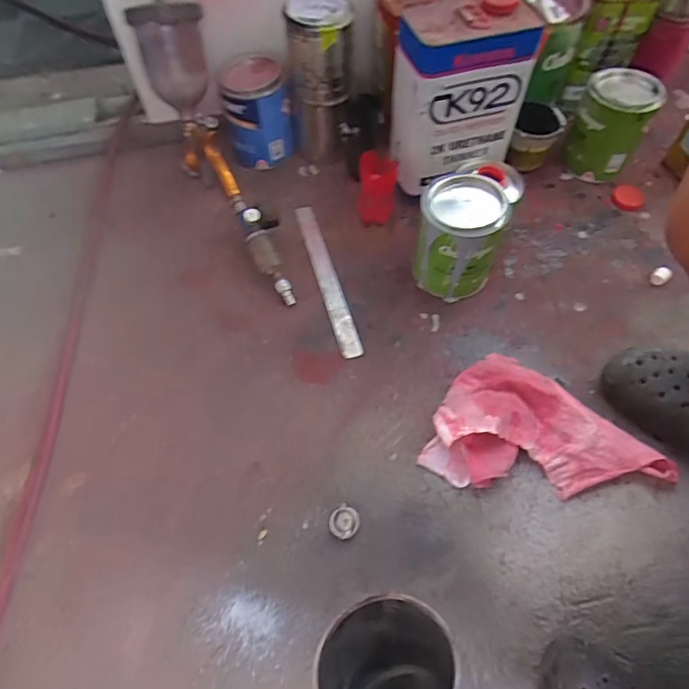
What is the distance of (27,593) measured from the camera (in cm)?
51.3

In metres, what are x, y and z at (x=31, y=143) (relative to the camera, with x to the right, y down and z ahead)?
(-0.573, -0.368, 0.907)

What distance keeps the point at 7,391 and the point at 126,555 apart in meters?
0.284

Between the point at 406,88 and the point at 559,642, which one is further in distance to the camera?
the point at 406,88

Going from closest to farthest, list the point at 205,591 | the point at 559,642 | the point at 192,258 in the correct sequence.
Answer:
the point at 559,642
the point at 205,591
the point at 192,258

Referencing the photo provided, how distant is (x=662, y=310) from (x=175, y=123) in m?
0.830

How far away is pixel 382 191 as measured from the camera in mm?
737

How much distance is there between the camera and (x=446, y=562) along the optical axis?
1.700ft

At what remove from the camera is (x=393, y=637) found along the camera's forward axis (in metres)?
0.327

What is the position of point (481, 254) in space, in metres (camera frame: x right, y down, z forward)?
(0.173, -0.114, 0.629)

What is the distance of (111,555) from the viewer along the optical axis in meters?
0.532

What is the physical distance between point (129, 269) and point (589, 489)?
716mm

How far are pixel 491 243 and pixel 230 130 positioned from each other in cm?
47.3

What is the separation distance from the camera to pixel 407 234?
0.775 metres

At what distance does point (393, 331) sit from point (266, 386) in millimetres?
186

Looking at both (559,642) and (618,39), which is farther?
(618,39)

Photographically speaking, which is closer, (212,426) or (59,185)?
(212,426)

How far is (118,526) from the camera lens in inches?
21.53

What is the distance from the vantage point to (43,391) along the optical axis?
66.0 centimetres

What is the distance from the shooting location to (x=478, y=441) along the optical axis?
0.565 metres

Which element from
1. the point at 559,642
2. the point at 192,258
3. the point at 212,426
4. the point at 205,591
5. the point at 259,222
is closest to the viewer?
the point at 559,642

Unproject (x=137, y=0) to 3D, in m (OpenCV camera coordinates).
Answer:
(-0.306, -0.508, 0.732)

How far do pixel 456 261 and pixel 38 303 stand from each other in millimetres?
606
